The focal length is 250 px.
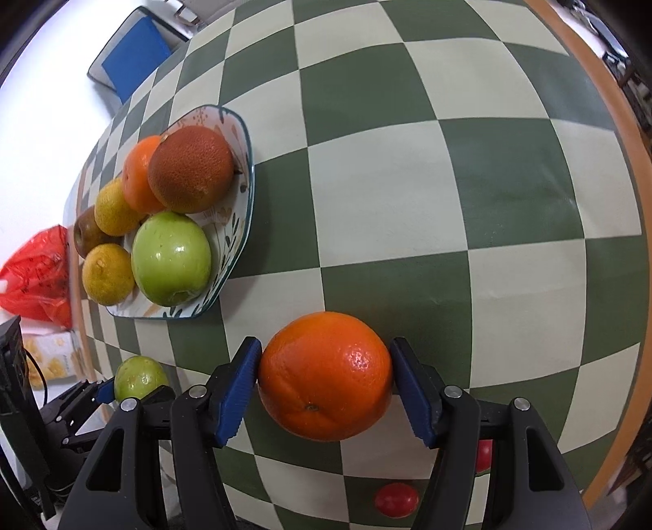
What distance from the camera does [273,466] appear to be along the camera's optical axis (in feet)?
0.50

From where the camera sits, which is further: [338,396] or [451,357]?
[451,357]

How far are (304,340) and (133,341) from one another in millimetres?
246

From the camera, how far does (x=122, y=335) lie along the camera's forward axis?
0.23 m

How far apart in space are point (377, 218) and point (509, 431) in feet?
0.35

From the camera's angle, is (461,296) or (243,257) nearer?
(461,296)

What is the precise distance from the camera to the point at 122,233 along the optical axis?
0.543 feet

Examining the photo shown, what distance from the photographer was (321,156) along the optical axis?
128 mm

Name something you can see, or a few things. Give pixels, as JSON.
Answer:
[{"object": "red plastic bag", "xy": [39, 281]}, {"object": "blue-seated chair", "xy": [136, 55]}]

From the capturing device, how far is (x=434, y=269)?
0.359ft

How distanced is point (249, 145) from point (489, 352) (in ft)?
0.52

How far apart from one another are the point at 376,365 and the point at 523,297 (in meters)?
0.08

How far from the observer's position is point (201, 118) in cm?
13.3

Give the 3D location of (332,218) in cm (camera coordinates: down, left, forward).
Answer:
(-3.0, -0.4, 12.7)

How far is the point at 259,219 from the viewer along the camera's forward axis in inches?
5.64

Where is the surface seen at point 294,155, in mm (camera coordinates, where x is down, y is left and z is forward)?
(-70, 17, 134)

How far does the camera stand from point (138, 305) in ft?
0.60

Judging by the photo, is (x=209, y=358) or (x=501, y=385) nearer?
(x=501, y=385)
